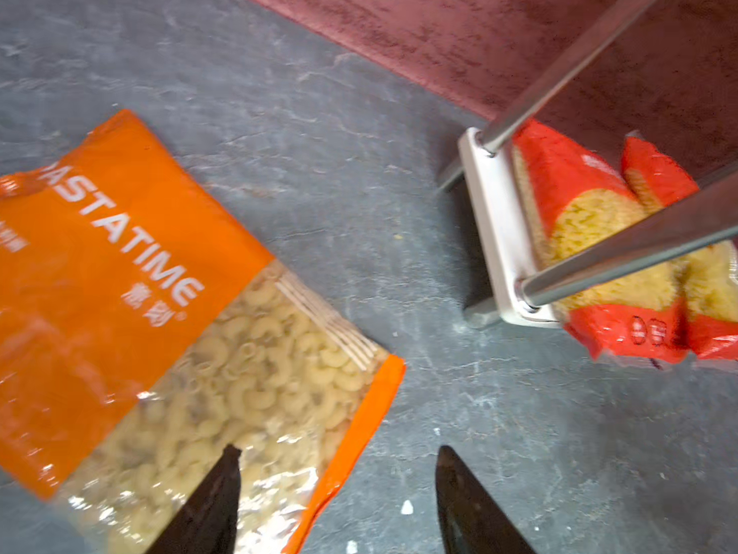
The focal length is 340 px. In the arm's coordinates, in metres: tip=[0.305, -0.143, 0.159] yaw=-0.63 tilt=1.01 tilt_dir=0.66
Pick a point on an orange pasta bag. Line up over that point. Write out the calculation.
Orange pasta bag: at (726, 305)
Spot straight below the gripper: (249, 467)
Gap right in the image ≈ 0.384 m
Gap up in the image ≈ 0.114 m
Image right, in the arm's axes = (cos(yaw), sin(yaw)) = (cos(-0.63), sin(-0.63)) = (0.808, -0.589)
Image up, in the arm's axes = (-sin(yaw), cos(yaw)) = (0.589, 0.808)
Move = gap right × image right + gap up × image up = 0.384 × (0.808, -0.589) + 0.114 × (0.589, 0.808) = (0.377, -0.134) m
New position = tip + move = (0.305, -0.143) + (0.377, -0.134) = (0.682, -0.277) m
Distance to move = √(0.377² + (-0.134)²) = 0.400 m
Lined up to begin with (within 0.02 m)? 0.400 ≥ 0.02, so no
